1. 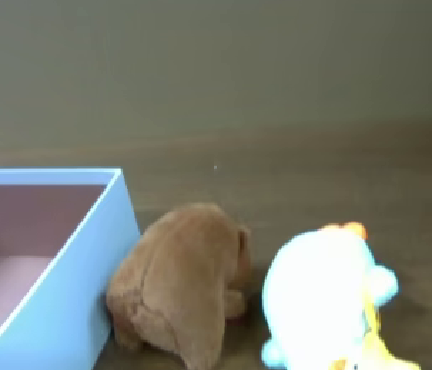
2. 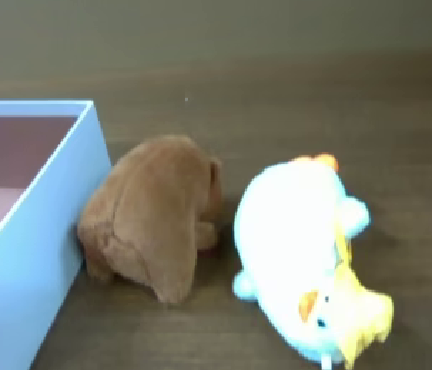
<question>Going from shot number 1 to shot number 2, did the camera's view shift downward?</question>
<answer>yes</answer>
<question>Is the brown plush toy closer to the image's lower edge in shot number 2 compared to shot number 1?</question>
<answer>no</answer>
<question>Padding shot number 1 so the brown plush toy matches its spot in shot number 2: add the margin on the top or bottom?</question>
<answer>bottom</answer>
